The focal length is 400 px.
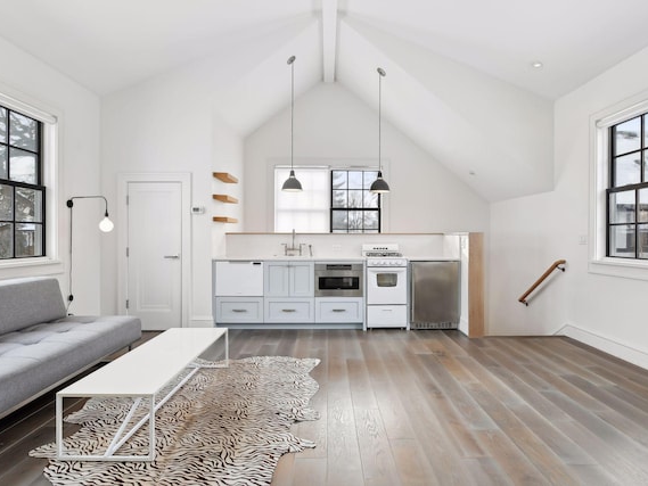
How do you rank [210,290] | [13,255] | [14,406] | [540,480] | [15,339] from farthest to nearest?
[210,290], [13,255], [15,339], [14,406], [540,480]

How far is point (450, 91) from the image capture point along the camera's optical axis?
4.71 m

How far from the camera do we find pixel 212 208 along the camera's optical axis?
16.4ft

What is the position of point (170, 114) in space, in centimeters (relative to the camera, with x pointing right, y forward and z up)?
(-186, 491, 156)

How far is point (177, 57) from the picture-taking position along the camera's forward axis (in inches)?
184

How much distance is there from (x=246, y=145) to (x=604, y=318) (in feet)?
17.0

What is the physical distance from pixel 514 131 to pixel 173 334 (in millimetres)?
4340

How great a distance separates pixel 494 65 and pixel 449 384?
351cm

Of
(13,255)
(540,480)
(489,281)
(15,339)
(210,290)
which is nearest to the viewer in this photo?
(540,480)

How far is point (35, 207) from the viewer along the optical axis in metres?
4.08

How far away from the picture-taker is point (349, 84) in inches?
240

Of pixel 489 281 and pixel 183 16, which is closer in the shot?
pixel 183 16

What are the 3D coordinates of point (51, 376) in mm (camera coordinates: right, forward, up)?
(-1736, 2601, -851)

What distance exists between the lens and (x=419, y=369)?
359 cm

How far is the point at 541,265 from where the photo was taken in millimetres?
5054

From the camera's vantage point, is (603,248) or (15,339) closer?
(15,339)

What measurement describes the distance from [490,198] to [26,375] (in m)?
5.92

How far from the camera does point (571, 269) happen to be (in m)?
4.52

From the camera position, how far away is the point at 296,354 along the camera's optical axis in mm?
4066

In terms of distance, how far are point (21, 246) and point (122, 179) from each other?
1.38 metres

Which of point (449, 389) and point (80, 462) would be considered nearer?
point (80, 462)

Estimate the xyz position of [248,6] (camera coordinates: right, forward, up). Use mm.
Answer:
(-760, 4092, 2404)

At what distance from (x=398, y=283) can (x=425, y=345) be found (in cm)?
98
